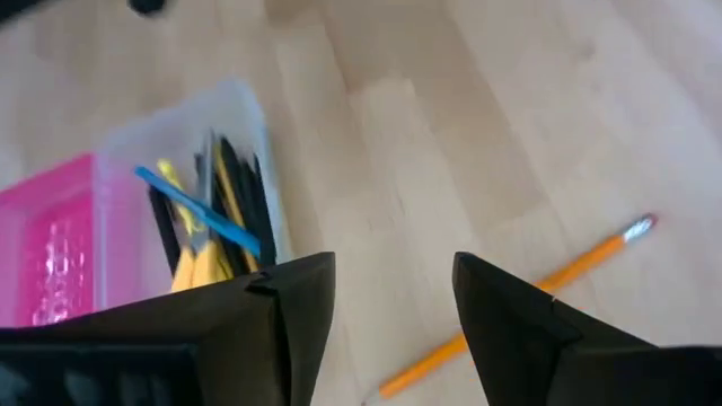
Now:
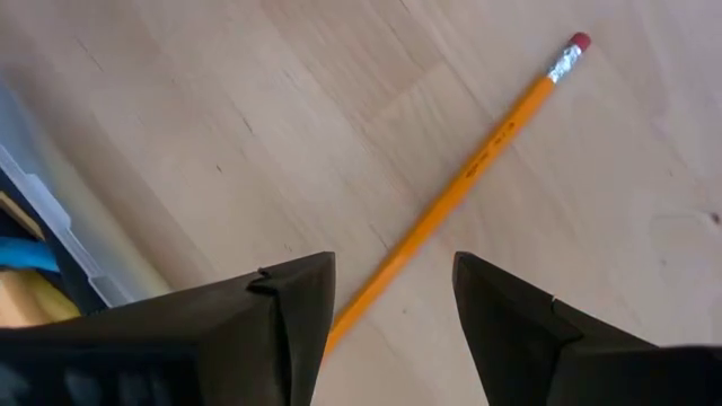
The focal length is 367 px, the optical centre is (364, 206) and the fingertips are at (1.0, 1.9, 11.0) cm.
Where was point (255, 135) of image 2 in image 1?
[406, 216]
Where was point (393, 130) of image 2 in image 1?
[503, 239]
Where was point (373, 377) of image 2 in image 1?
out of view
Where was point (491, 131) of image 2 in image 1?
[573, 259]
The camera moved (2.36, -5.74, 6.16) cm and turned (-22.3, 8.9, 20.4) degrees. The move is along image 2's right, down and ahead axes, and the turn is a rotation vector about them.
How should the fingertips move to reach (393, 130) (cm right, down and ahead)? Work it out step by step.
Match in image 1: (503, 239)
Lens distortion: small
Without the rotation = (503, 239) rotated by (22.3, -8.9, -20.4) degrees = (425, 55)
Parallax in y = 55 - 130 = -75 px
Pixels from centre = 55 - 206 = -151 px
Depth = (focal length * move down - pixels from centre * move ahead) / parallax = (367 * (-5.74) - (-151) * 6.16) / (-75) = (-2106.58 - (-930.16)) / (-75) = -1176.42 / (-75) = 15.7 cm
Right of the camera = (x - centre x) * depth / focal length = (393 - 364) * 15.7 / 367 = 1.2 cm
Down from the camera = (y - centre y) * depth / focal length = (130 - 206) * 15.7 / 367 = -3.3 cm
Offset = (right, down, depth) - fingertips = (1.2, -3.3, 15.7) - (1.0, 1.9, 11.0) = (0.2, -5.2, 4.7) cm
Between the fingers? no
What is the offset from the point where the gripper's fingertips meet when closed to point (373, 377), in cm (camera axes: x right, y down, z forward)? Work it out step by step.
Match in image 1: out of view, so can't triangulate
Estimated depth ~ 17.2 cm
Right of the camera = (x - centre x) * depth / focal length = (373 - 364) * 17.2 / 367 = 0.4 cm
Down from the camera = (y - centre y) * depth / focal length = (377 - 206) * 17.2 / 367 = 8.0 cm
Offset = (right, down, depth) - fingertips = (0.4, 8.0, 17.2) - (1.0, 1.9, 11.0) = (-0.6, 6.1, 6.2) cm
Between the fingers? no
